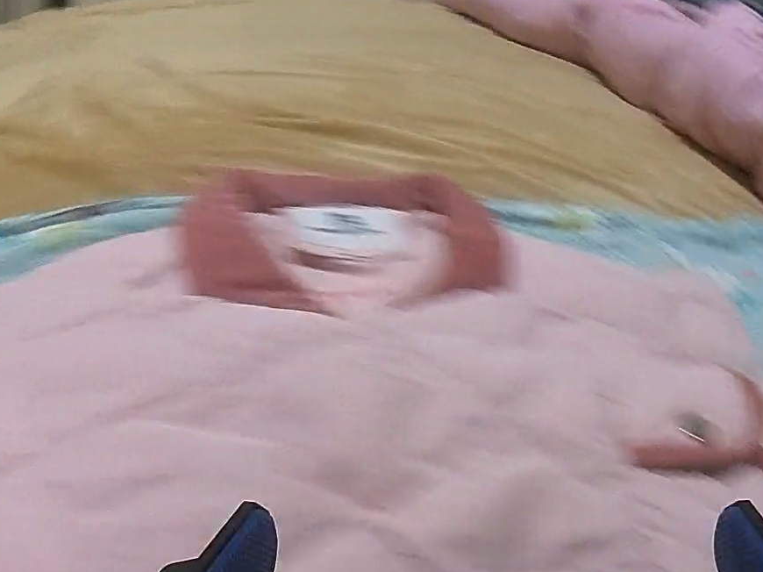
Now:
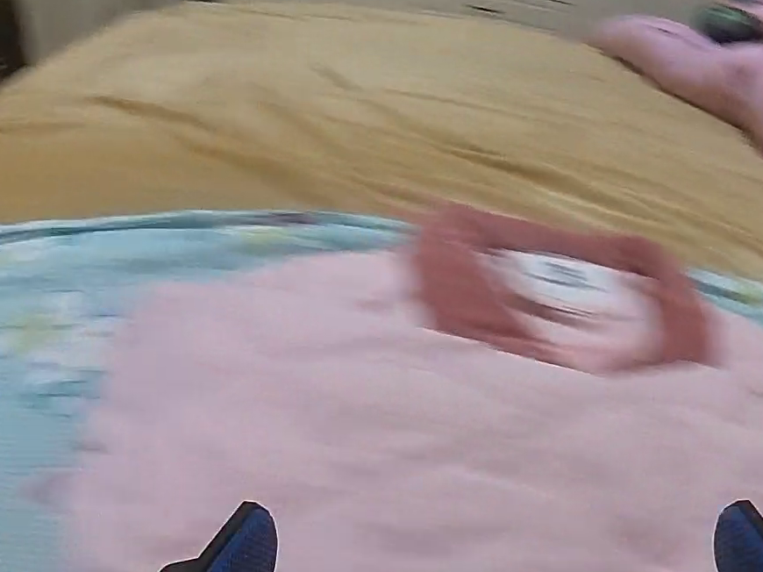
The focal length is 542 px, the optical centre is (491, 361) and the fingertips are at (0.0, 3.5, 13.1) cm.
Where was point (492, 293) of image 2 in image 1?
[263, 251]
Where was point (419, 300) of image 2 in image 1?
[182, 269]
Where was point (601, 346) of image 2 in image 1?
[377, 288]
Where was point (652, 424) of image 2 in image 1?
[400, 358]
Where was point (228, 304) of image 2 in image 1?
[16, 305]
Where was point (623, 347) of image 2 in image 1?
[402, 286]
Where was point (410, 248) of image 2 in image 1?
[183, 219]
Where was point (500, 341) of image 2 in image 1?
[258, 297]
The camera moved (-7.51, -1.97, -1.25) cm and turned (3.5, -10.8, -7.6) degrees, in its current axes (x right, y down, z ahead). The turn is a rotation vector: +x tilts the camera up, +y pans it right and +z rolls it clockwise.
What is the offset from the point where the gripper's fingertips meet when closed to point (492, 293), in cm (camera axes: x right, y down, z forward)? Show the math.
Same point in image 1: (263, 251)
Lens distortion: too large to triangulate
Depth by eye: about 33.3 cm
Right of the camera = (x - centre x) * depth / focal length = (492 - 491) * 33.3 / 542 = 0.1 cm
Down from the camera = (y - centre y) * depth / focal length = (293 - 361) * 33.3 / 542 = -4.2 cm
From the fingertips = (right, down, depth) - fingertips = (0.1, -4.2, 33.3) - (0.0, 3.5, 13.1) = (0.1, -7.7, 20.2) cm
Would the fingertips close on that exact spot? no
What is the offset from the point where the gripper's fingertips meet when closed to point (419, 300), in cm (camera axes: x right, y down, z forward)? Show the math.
Same point in image 1: (182, 269)
Lens distortion: too large to triangulate
Depth by eye: about 32.3 cm
Right of the camera = (x - centre x) * depth / focal length = (419 - 491) * 32.3 / 542 = -4.3 cm
Down from the camera = (y - centre y) * depth / focal length = (300 - 361) * 32.3 / 542 = -3.6 cm
From the fingertips = (right, down, depth) - fingertips = (-4.3, -3.6, 32.3) - (0.0, 3.5, 13.1) = (-4.3, -7.1, 19.2) cm
Would the fingertips close on that exact spot? no
